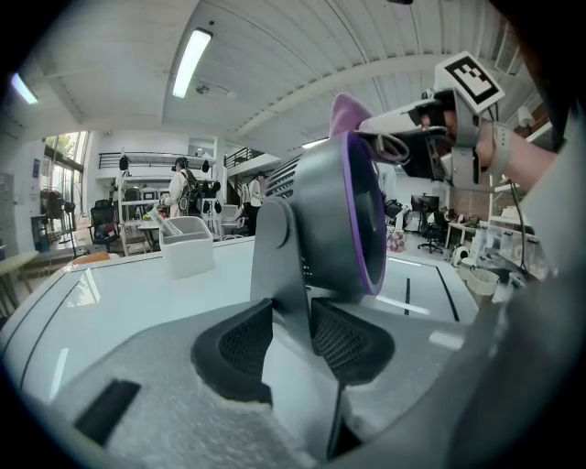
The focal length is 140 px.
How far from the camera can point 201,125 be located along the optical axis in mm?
2422

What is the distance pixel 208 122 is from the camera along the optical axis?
2.420 metres

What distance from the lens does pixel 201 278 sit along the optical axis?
0.704 ft

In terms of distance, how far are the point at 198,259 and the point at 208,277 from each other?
0.037m

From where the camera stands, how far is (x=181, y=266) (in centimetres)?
19.9

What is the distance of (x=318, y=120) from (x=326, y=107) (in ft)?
1.655

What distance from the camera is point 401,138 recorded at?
110 millimetres

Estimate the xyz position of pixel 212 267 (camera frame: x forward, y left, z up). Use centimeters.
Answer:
(25.2, 16.1, -7.3)

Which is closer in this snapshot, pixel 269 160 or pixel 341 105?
pixel 341 105

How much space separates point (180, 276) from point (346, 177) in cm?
28.7

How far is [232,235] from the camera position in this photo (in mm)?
3176

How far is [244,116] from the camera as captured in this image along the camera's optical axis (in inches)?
95.92

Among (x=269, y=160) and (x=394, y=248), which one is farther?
(x=269, y=160)

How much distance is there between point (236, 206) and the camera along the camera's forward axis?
2.905m

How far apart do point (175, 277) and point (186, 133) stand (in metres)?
3.755

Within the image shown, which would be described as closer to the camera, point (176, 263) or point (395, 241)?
point (176, 263)

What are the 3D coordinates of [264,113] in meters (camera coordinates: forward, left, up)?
(2.295, 0.584, 2.414)
